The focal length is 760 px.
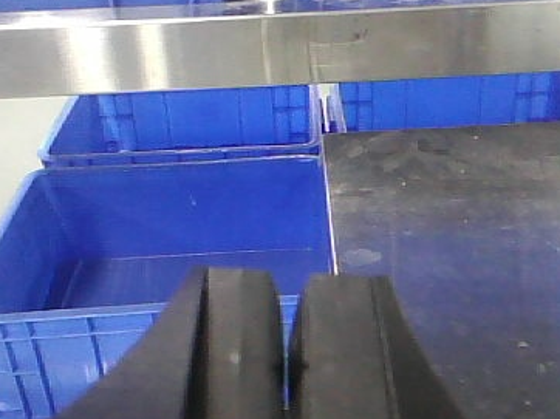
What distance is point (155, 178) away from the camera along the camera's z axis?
1.11m

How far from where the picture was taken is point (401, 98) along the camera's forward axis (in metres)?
1.32

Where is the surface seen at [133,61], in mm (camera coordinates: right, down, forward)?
(-116, -118, 595)

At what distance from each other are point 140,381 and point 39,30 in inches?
21.50

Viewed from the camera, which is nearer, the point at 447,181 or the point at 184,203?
the point at 447,181

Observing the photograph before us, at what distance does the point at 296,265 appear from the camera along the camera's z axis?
45.42 inches

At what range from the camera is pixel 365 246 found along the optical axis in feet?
1.61

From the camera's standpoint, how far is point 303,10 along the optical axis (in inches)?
23.12

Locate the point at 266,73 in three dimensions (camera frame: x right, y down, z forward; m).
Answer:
(-0.010, -0.109, 0.601)

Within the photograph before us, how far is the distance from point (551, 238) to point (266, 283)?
411 millimetres

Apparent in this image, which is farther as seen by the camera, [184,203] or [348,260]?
[184,203]

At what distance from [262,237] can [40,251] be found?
0.32 metres

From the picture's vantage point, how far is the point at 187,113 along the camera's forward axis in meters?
1.44

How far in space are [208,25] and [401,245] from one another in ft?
0.76

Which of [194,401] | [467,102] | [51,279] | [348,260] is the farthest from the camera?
[467,102]

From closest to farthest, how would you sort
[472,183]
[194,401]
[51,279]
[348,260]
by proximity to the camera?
1. [194,401]
2. [348,260]
3. [472,183]
4. [51,279]

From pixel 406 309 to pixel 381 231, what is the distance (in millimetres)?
79

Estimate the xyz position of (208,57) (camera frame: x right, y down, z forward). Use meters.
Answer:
(-0.057, -0.120, 0.595)

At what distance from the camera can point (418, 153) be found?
1.931ft

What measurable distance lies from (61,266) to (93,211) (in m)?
0.10

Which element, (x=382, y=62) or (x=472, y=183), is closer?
(x=472, y=183)

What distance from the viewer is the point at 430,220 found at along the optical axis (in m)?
0.51

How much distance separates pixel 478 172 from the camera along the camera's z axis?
56.1 cm
